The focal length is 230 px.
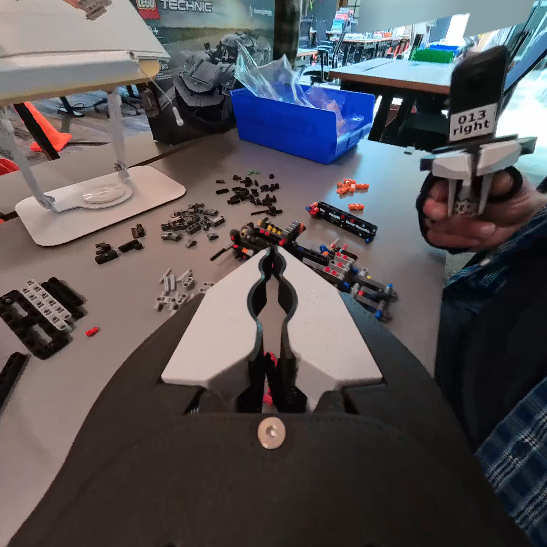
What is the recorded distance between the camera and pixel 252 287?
0.098 metres

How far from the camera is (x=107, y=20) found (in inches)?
12.25

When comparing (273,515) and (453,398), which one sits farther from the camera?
(453,398)

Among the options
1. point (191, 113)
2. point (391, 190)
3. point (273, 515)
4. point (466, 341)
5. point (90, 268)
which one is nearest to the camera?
point (273, 515)

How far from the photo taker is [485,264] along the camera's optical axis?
26.7 cm

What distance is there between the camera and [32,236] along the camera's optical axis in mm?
316

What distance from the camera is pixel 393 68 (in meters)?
1.577

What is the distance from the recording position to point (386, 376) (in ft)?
0.211

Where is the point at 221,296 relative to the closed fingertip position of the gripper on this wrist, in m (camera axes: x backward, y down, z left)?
(0.058, 0.025, 0.021)

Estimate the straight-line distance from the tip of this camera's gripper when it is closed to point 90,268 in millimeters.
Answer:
263

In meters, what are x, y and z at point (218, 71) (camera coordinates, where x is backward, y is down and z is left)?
(-0.564, -0.496, 0.134)

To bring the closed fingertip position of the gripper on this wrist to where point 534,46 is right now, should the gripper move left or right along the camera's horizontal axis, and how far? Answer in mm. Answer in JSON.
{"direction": "right", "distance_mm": 1620}

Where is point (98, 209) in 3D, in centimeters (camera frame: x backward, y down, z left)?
(-36.5, -10.2, 27.9)

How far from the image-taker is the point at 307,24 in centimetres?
477.5

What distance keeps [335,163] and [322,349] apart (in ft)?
1.806

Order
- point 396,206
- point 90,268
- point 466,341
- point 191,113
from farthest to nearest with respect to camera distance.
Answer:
point 191,113, point 396,206, point 90,268, point 466,341

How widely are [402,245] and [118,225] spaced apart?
1.385 ft

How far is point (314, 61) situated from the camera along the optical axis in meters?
4.013

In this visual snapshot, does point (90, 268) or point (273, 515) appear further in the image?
point (90, 268)

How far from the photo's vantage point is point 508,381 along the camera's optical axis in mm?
177

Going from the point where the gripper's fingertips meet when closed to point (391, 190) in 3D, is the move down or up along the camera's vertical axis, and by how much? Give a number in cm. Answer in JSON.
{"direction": "up", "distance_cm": 14.5}

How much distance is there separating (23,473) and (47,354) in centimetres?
8.7

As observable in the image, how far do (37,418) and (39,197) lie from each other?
0.309 m

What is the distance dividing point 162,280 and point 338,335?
24.8 cm

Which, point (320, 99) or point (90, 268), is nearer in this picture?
point (90, 268)

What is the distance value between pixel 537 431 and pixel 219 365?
0.704ft

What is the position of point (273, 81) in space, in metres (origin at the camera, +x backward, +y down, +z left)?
(-0.465, -0.389, 0.000)
